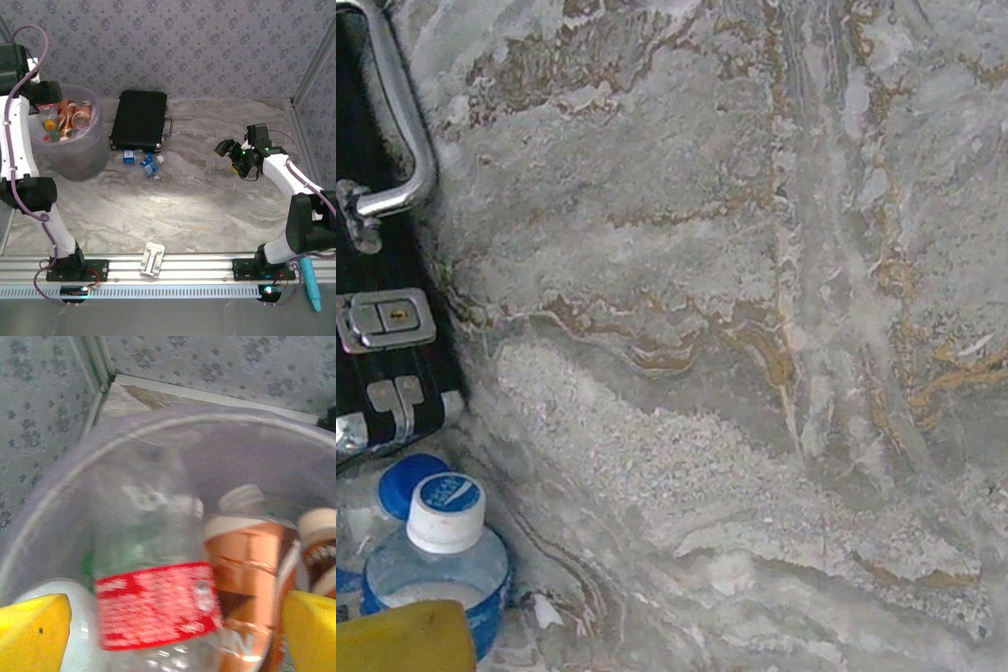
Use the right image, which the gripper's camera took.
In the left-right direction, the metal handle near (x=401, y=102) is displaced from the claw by 16 centimeters left.
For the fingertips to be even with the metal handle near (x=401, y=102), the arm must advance 25 centimeters.
